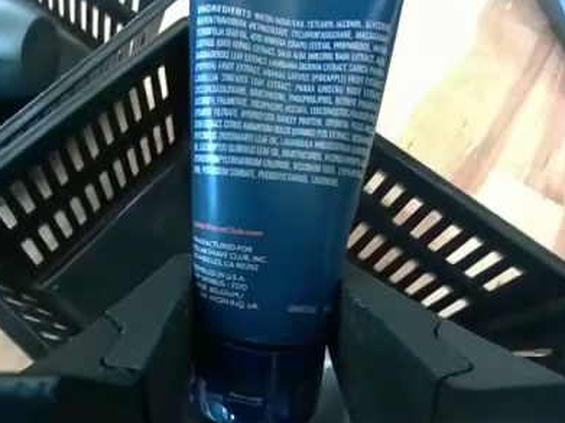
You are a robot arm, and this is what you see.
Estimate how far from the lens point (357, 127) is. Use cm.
9.2

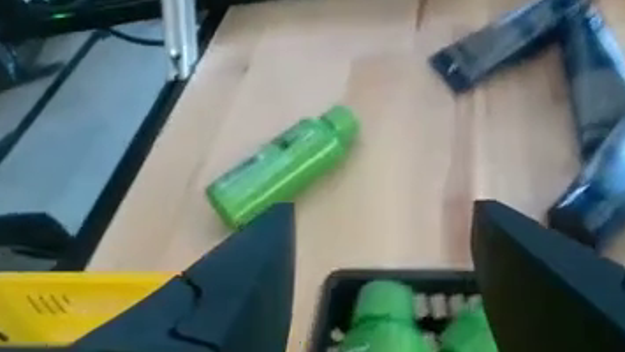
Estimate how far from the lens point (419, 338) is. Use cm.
19.8

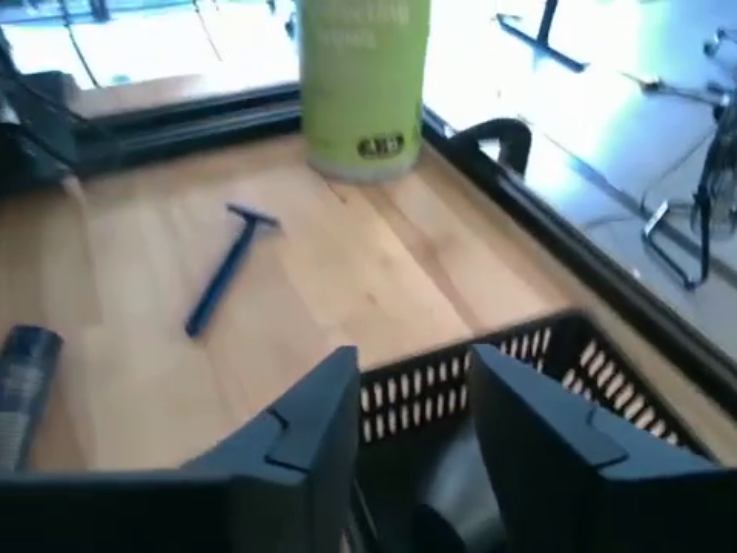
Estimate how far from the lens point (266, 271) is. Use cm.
34.7

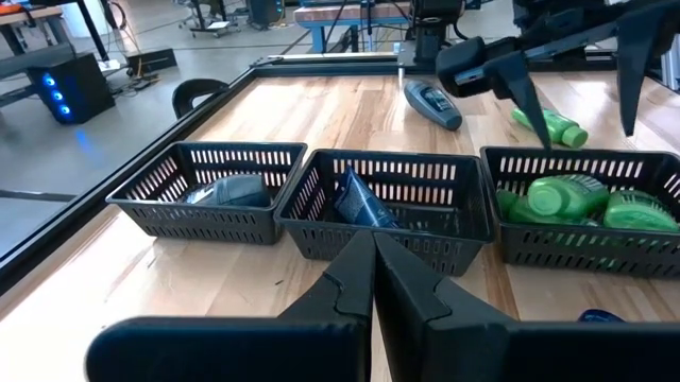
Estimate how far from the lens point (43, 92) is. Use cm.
312.2

